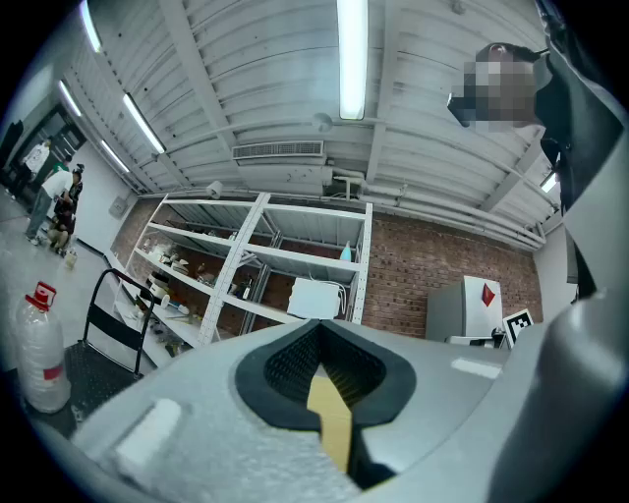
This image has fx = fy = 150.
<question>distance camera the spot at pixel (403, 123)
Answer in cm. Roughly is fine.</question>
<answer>~109 centimetres</answer>
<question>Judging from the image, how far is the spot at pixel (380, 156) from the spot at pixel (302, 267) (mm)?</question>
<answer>~1572 millimetres</answer>
